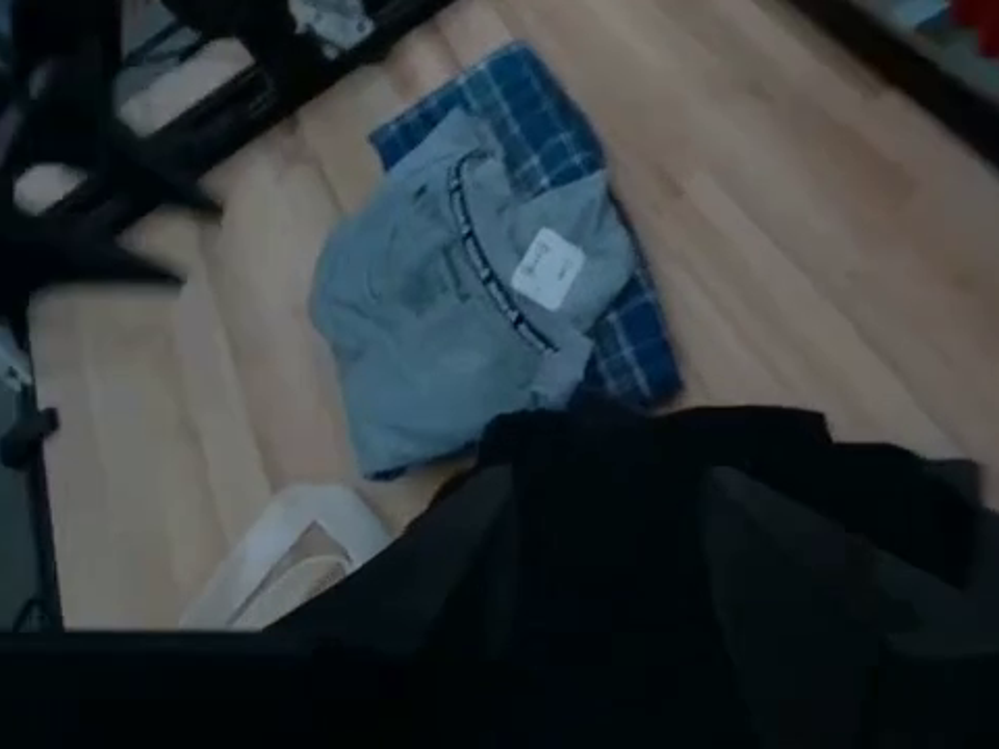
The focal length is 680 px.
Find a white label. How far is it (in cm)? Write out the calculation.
Location: (552, 263)
Edge pixels: (531, 298), (565, 242)
Size in pixels = √((565 − 531)² + (298 − 242)²) = 66 px
Physical size ≈ 4.3 cm
Depth = focal length × physical size / size in pixels = 680 × 4.3 / 66 = 44.3 cm
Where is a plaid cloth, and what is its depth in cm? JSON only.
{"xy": [510, 92], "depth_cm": 47.7}
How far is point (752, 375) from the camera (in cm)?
42.0
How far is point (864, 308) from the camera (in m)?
0.413
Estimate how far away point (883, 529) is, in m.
0.319
